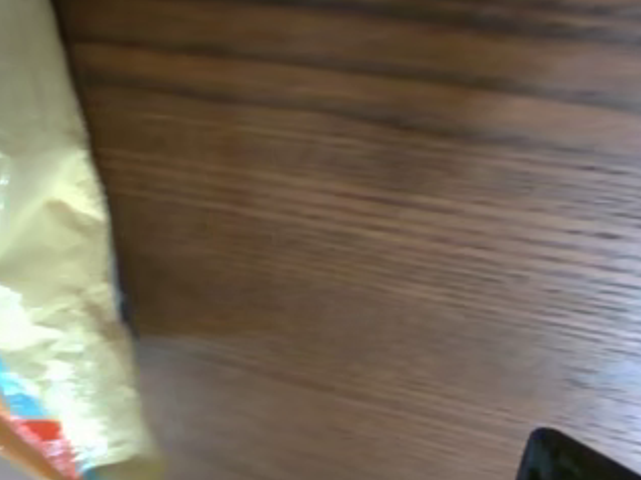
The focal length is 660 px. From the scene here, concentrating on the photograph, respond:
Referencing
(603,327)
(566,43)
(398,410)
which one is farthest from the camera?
(398,410)

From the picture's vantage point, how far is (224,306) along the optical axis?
0.153 metres

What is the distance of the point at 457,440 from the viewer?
159mm

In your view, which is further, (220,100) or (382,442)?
(382,442)

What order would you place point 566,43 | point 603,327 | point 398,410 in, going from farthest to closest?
point 398,410 > point 603,327 > point 566,43

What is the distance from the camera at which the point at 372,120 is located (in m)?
0.121

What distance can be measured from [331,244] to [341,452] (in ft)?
0.204

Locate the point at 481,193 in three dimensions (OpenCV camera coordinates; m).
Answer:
(0.028, -0.008, 0.125)

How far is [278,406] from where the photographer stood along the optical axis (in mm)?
167

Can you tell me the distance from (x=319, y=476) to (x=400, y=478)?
0.021 metres

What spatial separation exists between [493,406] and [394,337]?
2.6 cm

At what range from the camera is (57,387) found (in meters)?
0.138

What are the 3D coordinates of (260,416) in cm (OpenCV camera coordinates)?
(-1.6, 4.5, 17.0)

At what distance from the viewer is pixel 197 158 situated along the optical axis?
0.437 ft

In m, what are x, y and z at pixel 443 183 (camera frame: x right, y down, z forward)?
(0.021, -0.010, 0.125)

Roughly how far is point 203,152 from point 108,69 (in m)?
0.025

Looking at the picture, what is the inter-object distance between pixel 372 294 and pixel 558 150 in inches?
1.81

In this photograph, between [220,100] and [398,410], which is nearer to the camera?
[220,100]

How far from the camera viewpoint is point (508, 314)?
13.8cm

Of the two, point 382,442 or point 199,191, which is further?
point 382,442

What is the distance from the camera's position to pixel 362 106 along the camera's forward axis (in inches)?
4.73

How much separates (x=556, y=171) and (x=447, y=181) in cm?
1.8

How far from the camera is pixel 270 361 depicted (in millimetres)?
159
